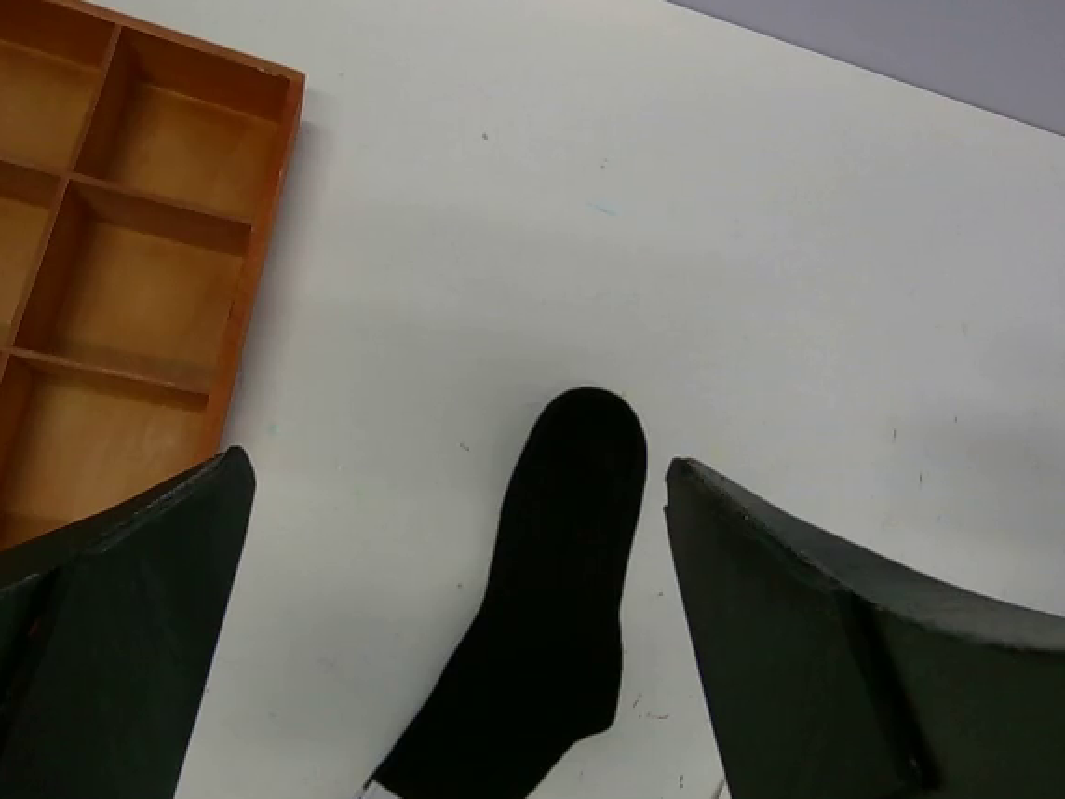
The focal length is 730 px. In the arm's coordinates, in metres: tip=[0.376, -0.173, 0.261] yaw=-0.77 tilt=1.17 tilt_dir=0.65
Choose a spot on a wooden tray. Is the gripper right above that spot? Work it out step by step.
Wooden tray: at (92, 157)
Going straight down, the gripper lands at: (307, 531)
Gap right in the image ≈ -0.120 m
Gap up in the image ≈ 0.172 m
Image right, in the arm's axes = (cos(yaw), sin(yaw)) = (cos(-0.77), sin(-0.77)) = (0.718, -0.696)
Image up, in the arm's axes = (-sin(yaw), cos(yaw)) = (0.696, 0.718)
Move = gap right × image right + gap up × image up = -0.120 × (0.718, -0.696) + 0.172 × (0.696, 0.718) = (0.034, 0.207) m
Target = tip + move = (0.376, -0.173) + (0.034, 0.207) = (0.410, 0.034) m
Length of the move = √(0.034² + 0.207²) = 0.210 m
Lined up (within 0.02 m)? 0.210 ≥ 0.02, so no
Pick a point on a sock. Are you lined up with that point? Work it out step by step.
Sock: at (527, 688)
Going straight down, the gripper lands at: (307, 531)
Gap right in the image ≈ 0.121 m
Gap up in the image ≈ -0.079 m
Image right, in the arm's axes = (cos(yaw), sin(yaw)) = (cos(-0.77), sin(-0.77)) = (0.718, -0.696)
Image up, in the arm's axes = (-sin(yaw), cos(yaw)) = (0.696, 0.718)
Move = gap right × image right + gap up × image up = 0.121 × (0.718, -0.696) + (-0.079) × (0.696, 0.718) = (0.032, -0.141) m
Target = tip + move = (0.376, -0.173) + (0.032, -0.141) = (0.408, -0.314) m
Length of the move = √(0.032² + (-0.141)²) = 0.145 m
Lined up (within 0.02 m)? 0.145 ≥ 0.02, so no
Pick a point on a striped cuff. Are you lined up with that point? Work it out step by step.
Striped cuff: at (382, 798)
Going straight down, the gripper lands at: (307, 531)
Gap right in the image ≈ 0.046 m
Gap up in the image ≈ -0.128 m
Image right, in the arm's axes = (cos(yaw), sin(yaw)) = (cos(-0.77), sin(-0.77)) = (0.718, -0.696)
Image up, in the arm's axes = (-sin(yaw), cos(yaw)) = (0.696, 0.718)
Move = gap right × image right + gap up × image up = 0.046 × (0.718, -0.696) + (-0.128) × (0.696, 0.718) = (-0.056, -0.124) m
Target = tip + move = (0.376, -0.173) + (-0.056, -0.124) = (0.320, -0.297) m
Length of the move = √((-0.056)² + (-0.124)²) = 0.136 m
Lined up (within 0.02 m)? 0.136 ≥ 0.02, so no
